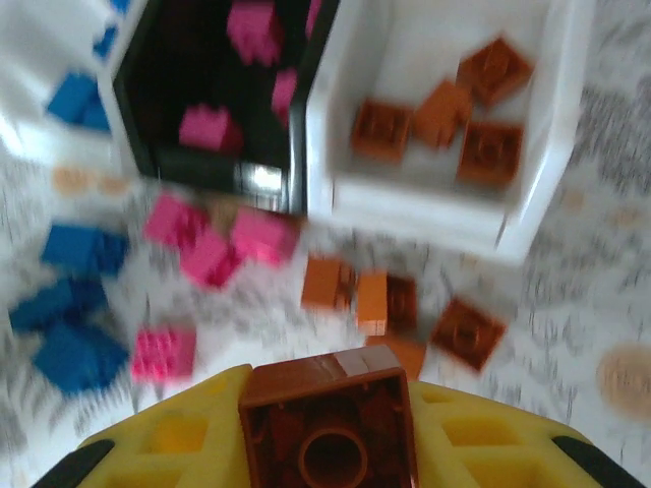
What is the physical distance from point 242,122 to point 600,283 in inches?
9.95

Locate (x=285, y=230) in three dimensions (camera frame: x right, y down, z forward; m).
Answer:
(-0.026, -0.008, 0.236)

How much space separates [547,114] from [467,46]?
11.7cm

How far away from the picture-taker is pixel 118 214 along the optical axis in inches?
11.79

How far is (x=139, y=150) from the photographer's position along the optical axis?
0.814 feet

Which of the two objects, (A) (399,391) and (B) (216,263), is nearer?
(A) (399,391)

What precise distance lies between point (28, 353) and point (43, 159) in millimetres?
142

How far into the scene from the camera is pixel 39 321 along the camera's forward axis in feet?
0.840

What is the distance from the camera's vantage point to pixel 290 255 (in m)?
0.256

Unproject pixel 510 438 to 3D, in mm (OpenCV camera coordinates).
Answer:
(29, 31, 63)

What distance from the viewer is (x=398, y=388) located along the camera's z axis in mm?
76

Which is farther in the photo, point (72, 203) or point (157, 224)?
point (72, 203)

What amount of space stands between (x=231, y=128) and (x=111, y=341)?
16.5 centimetres

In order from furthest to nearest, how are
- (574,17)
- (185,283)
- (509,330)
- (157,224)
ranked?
(185,283) > (157,224) > (509,330) > (574,17)

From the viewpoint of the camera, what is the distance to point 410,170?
0.256 metres

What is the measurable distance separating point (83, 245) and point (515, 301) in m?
0.274

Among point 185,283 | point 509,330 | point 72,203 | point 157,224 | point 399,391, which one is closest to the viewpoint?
point 399,391

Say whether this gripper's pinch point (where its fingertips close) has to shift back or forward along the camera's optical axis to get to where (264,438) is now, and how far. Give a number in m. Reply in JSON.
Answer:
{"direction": "back", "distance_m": 0.027}

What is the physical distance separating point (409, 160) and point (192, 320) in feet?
0.587

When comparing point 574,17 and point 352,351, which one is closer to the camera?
point 352,351

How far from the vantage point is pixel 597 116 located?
24.3 centimetres

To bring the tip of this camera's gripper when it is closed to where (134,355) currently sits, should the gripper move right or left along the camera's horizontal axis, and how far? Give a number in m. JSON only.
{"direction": "left", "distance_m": 0.122}

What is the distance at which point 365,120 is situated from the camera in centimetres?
25.1

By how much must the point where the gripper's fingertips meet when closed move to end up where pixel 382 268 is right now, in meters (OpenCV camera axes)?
(0.033, -0.020, 0.155)

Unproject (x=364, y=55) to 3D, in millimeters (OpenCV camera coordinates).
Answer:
(21, -112, 234)

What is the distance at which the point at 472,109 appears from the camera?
25.3 cm

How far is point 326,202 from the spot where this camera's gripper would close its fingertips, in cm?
14.3
